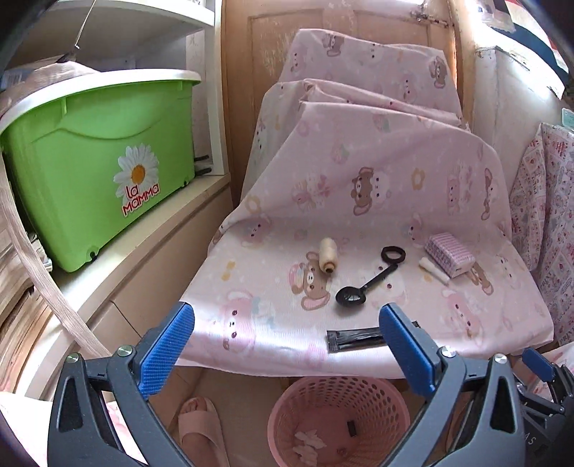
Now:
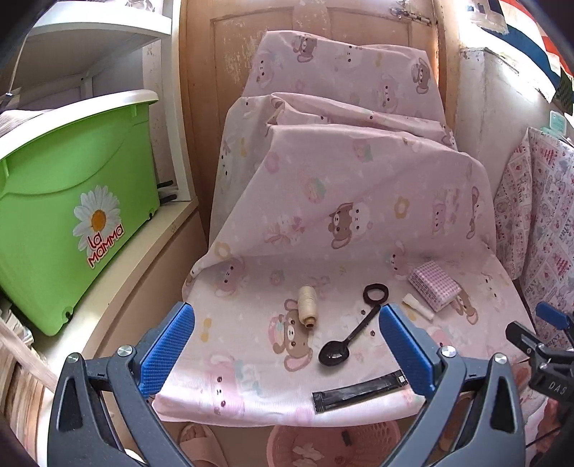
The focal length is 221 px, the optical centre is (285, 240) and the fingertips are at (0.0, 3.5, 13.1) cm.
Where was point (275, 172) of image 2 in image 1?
[305, 136]
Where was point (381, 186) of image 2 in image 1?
[399, 157]
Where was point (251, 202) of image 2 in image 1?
[282, 160]
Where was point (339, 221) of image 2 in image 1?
[361, 188]
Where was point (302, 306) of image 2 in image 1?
[323, 253]
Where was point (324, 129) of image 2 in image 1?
[349, 105]
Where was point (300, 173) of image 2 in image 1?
[326, 138]
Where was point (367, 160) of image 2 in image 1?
[386, 131]
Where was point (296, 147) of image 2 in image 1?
[324, 117]
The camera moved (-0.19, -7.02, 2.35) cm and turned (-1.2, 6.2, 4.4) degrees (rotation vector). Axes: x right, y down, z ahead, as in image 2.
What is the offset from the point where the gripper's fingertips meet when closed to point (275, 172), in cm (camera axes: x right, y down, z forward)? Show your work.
Same point in image 1: (305, 136)
Lens distortion: too large to triangulate
Depth ≈ 26.0 cm
Right of the camera ≈ -1.2 cm
Down from the camera ≈ -8.3 cm
Offset = (right, down, depth) - fingertips = (-1.2, -8.3, 26.0) - (0.0, 3.5, 13.1) = (-1.2, -11.8, 12.9) cm
Between the fingers? no
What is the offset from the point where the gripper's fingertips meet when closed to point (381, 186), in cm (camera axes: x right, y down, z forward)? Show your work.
Same point in image 1: (399, 157)
Lens distortion: too large to triangulate
Depth ≈ 27.2 cm
Right of the camera ≈ 12.9 cm
Down from the camera ≈ -7.2 cm
Offset = (right, down, depth) - fingertips = (12.9, -7.2, 27.2) - (0.0, 3.5, 13.1) = (12.9, -10.7, 14.1) cm
Between the fingers? no
